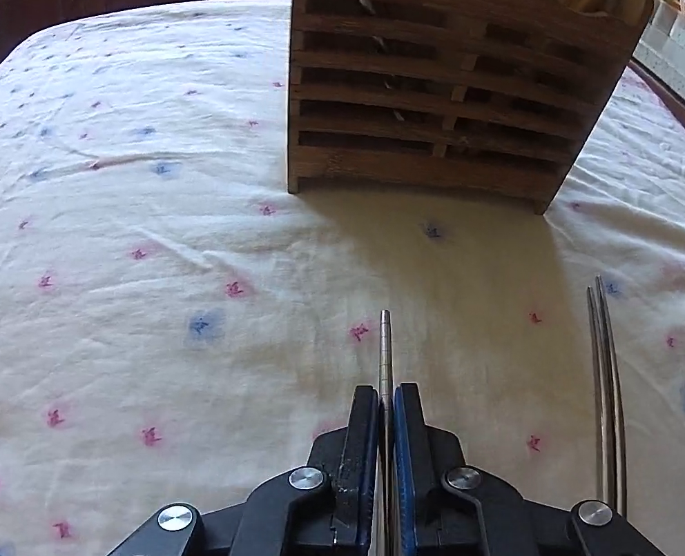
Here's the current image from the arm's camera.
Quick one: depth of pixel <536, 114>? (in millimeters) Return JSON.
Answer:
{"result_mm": 167}
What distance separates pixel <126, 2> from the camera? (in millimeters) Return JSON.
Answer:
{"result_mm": 900}
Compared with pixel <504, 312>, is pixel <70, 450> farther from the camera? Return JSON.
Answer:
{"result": false}
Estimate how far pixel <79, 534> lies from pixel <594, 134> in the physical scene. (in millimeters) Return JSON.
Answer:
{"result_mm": 397}
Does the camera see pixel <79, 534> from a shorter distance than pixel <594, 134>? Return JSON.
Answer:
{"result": true}
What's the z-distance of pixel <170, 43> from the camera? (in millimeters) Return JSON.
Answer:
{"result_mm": 305}
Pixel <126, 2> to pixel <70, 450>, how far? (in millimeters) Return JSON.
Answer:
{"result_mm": 1258}
